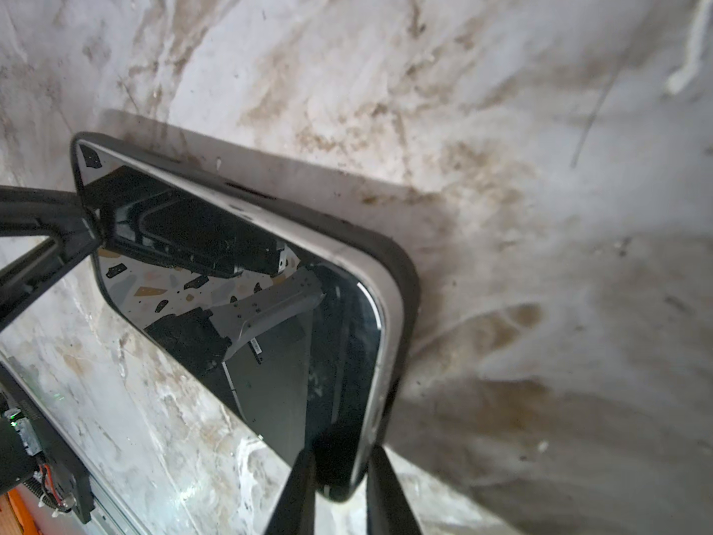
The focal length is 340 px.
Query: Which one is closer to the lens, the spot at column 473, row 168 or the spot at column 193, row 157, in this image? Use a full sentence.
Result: Of the spot at column 473, row 168 and the spot at column 193, row 157, the lower depth value goes to the spot at column 473, row 168.
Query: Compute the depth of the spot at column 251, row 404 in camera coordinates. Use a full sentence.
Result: In camera coordinates, the spot at column 251, row 404 has a depth of 10.7 cm.
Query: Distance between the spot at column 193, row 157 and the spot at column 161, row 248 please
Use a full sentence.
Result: The estimated distance from the spot at column 161, row 248 to the spot at column 193, row 157 is 3.1 cm.
